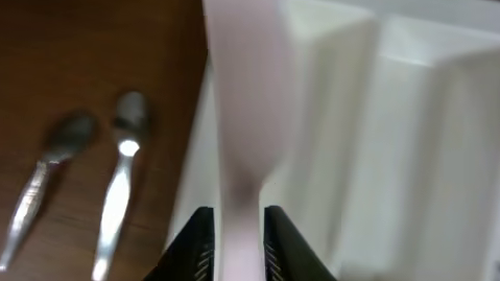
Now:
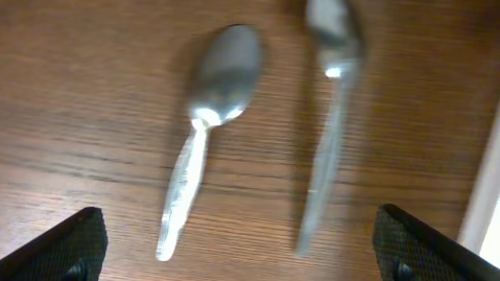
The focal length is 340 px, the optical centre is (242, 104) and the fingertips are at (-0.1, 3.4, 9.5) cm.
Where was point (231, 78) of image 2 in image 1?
[72, 140]
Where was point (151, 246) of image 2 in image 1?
out of view
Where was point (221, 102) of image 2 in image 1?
[62, 152]
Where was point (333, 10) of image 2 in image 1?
[135, 112]
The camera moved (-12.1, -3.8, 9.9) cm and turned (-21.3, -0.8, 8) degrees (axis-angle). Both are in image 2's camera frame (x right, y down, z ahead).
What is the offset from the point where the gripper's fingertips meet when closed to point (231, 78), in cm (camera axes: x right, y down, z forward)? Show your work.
Match in image 1: (72, 140)
Lens distortion: small
Without the rotation = (72, 140) rotated by (21.3, 0.8, -8) degrees = (73, 36)
Disparity in x = 73 − 231 = -158 px
Pixels from centre = 73 − 242 = -169 px
Depth = (focal length × move right − pixels from centre × move ahead) ÷ disparity = (340 × (-12.1) − (-169) × 9.9) ÷ (-158) = (-4114 − (-1673.1)) ÷ (-158) = -2440.9 ÷ (-158) = 15.4 cm
Right of the camera = (x − centre x) × depth ÷ focal length = (231 − 242) × 15.4 ÷ 340 = -0.5 cm
Down from the camera = (y − centre y) × depth ÷ focal length = (78 − 104) × 15.4 ÷ 340 = -1.2 cm
From the fingertips = (right, down, depth) − fingertips = (-0.5, -1.2, 15.4) − (-0.1, 3.4, 9.5) = (-0.4, -4.6, 5.9) cm
Between the fingers? no
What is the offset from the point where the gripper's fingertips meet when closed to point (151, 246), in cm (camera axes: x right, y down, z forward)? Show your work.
Match in image 1: out of view, so can't triangulate
Estimated depth ≈ 18.5 cm
Right of the camera = (x − centre x) × depth ÷ focal length = (151 − 242) × 18.5 ÷ 340 = -5.0 cm
Down from the camera = (y − centre y) × depth ÷ focal length = (246 − 104) × 18.5 ÷ 340 = 7.7 cm
From the fingertips = (right, down, depth) − fingertips = (-5.0, 7.7, 18.5) − (-0.1, 3.4, 9.5) = (-4.9, 4.3, 9.0) cm
Between the fingers? no
